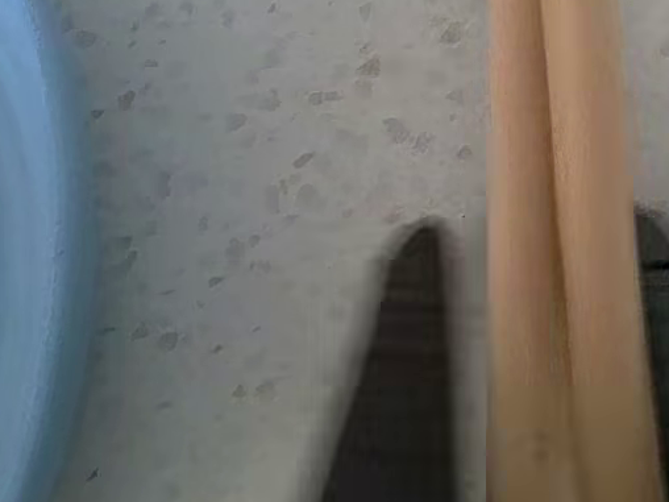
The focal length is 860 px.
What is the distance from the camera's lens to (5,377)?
14.4 centimetres

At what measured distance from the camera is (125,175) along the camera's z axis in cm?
15.6

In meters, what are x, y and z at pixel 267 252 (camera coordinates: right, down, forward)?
(-0.011, 0.000, 0.145)

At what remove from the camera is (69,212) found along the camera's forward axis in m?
0.126

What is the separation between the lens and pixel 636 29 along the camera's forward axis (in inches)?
5.34

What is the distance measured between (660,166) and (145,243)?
0.285 ft

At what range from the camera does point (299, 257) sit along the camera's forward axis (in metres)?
0.143

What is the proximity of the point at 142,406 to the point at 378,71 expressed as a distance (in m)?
0.068

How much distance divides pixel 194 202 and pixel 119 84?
2.7 cm

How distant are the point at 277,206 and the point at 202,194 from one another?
0.014 m

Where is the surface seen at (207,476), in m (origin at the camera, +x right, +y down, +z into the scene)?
(-0.020, 0.037, 0.141)

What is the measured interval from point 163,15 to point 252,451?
0.259ft

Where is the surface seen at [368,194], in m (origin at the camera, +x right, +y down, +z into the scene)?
(0.006, -0.009, 0.141)

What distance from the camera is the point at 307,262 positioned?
143 millimetres

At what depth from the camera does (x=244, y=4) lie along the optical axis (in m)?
0.156

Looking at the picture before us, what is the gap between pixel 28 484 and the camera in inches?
4.76

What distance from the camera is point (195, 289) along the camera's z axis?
0.148 meters
